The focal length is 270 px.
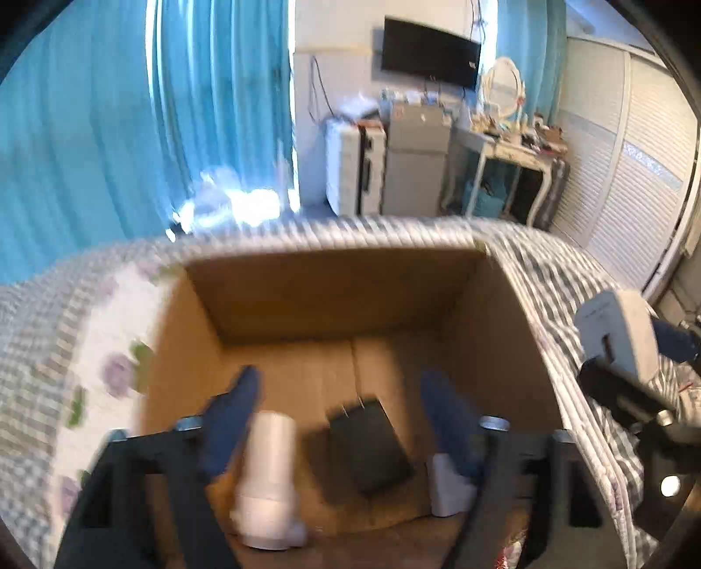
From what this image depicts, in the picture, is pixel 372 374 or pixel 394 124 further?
pixel 394 124

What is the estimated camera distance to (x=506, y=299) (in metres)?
0.16

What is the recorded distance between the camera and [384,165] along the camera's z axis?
144.1 centimetres

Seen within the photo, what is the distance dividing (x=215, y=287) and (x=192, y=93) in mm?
1962

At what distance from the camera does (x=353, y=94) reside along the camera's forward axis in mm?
1400

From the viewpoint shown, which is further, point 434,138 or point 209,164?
point 209,164

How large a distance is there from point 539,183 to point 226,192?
2.21 m

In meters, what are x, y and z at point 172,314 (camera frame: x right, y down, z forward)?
(-0.099, 0.009, 0.138)

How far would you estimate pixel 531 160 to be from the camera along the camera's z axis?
1.36m

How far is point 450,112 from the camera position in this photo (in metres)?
1.24

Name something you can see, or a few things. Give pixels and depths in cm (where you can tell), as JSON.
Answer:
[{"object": "open cardboard box", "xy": [332, 288], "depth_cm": 19.9}, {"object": "small white adapter", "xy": [448, 484]}, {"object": "white cylinder", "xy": [269, 472], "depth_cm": 14.6}, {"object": "black charger", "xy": [370, 446], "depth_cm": 15.1}]

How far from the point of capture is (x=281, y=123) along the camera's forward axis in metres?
1.55

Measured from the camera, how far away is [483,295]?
0.18 m

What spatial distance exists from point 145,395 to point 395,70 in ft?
6.51

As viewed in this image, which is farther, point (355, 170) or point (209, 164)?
point (209, 164)

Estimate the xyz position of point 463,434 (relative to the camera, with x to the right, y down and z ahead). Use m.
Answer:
(0.037, 0.041, 0.069)

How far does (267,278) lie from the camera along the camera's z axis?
181mm

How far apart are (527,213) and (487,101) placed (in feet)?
3.22
